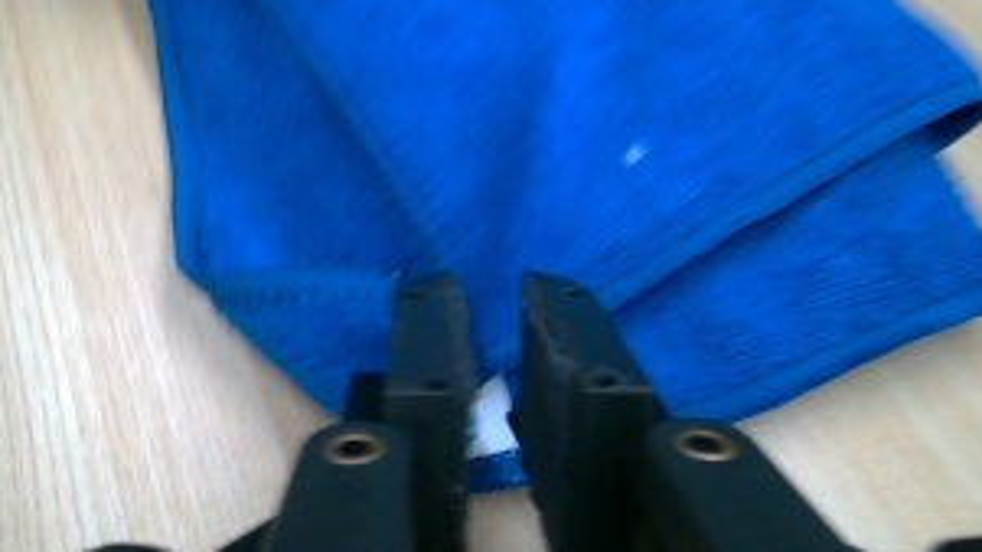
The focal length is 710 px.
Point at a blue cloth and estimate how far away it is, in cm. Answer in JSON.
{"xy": [595, 86], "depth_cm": 14.2}
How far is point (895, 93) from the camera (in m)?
0.136
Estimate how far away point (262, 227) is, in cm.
13.3
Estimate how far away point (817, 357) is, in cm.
12.5
